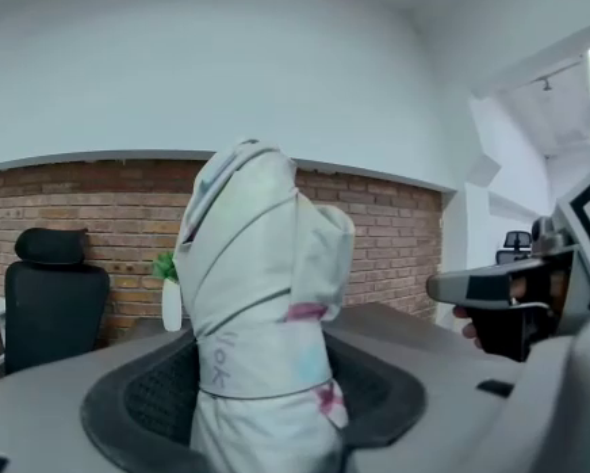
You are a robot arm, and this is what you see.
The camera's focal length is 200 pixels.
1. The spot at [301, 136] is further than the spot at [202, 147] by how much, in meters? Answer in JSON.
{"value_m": 0.147}
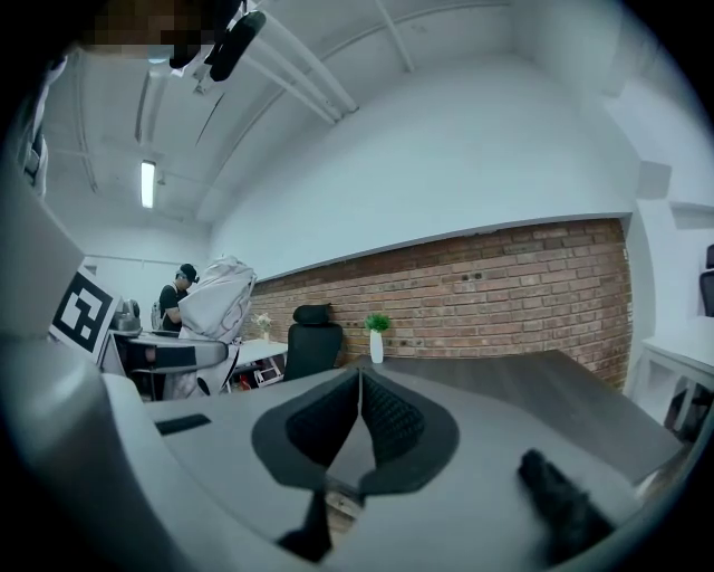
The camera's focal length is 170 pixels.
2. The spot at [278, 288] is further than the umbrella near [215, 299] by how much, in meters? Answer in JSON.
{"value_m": 1.521}
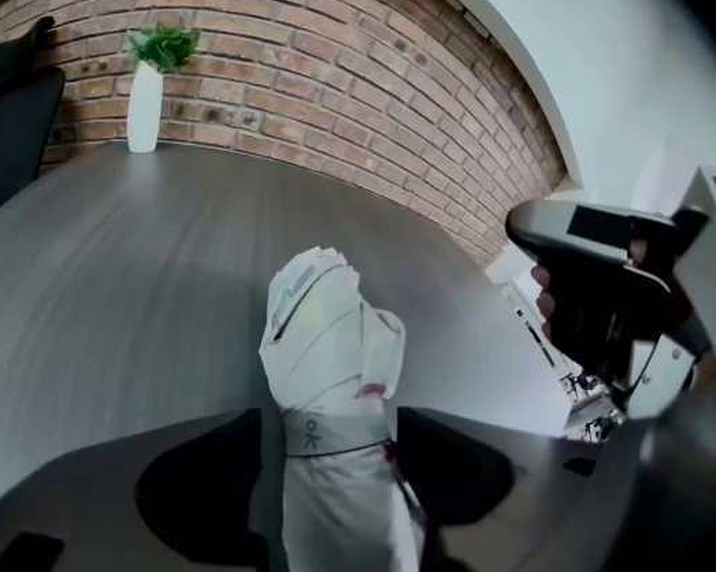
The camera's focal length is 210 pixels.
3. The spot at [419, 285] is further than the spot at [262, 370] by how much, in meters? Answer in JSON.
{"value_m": 0.216}
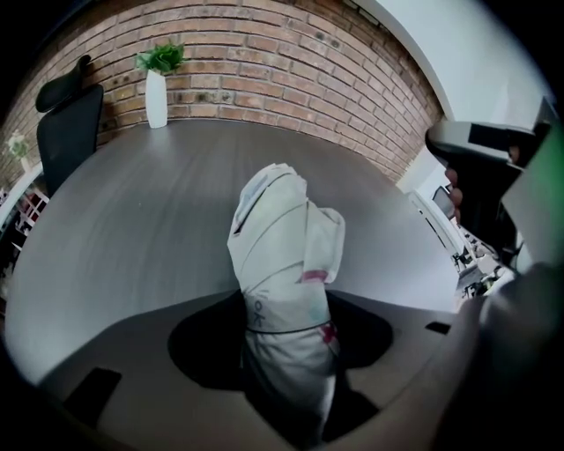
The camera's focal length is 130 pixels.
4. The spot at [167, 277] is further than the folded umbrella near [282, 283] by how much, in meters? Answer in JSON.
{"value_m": 0.025}
